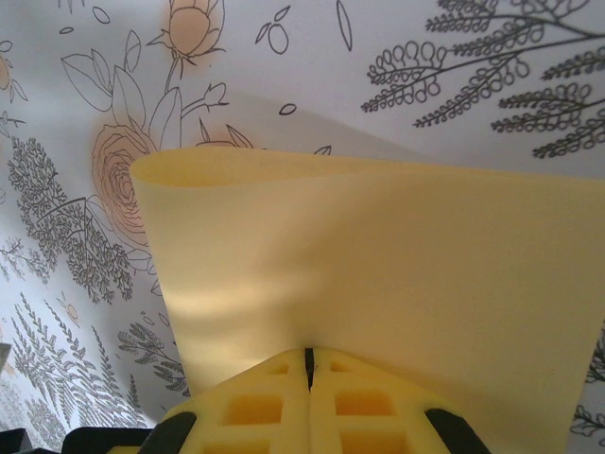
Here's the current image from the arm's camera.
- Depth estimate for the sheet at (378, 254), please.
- Estimated at 3.0 in.
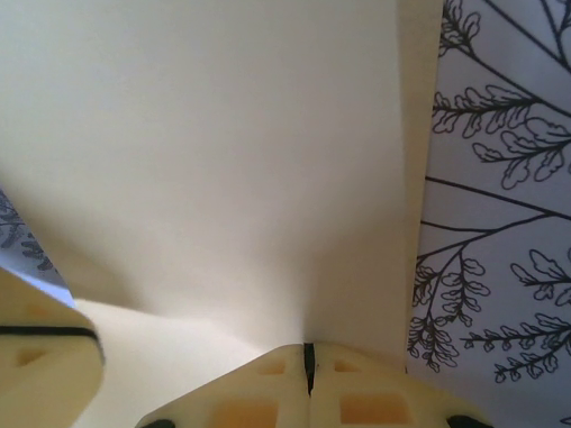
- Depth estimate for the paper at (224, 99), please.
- Estimated at 3.2 in.
